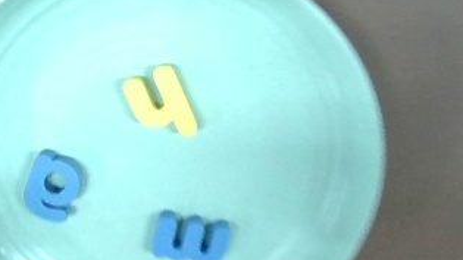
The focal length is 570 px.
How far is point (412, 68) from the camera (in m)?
0.27
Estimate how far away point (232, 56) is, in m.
0.25
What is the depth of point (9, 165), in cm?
26.8
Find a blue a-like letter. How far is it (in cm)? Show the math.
Location: (200, 241)
Edge pixels: (154, 232), (227, 245)
Size in pixels = sqrt((227 - 154)**2 + (245 - 232)**2) = 74 px
True size ~ 3.7 cm
Depth = focal length * true size / size in pixels = 570 * 3.7 / 74 = 28.5 cm
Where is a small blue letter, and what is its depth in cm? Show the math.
Location: (53, 185)
Edge pixels: (29, 176), (75, 196)
Size in pixels = sqrt((75 - 29)**2 + (196 - 176)**2) = 50 px
True size ~ 2.3 cm
Depth = focal length * true size / size in pixels = 570 * 2.3 / 50 = 26.2 cm
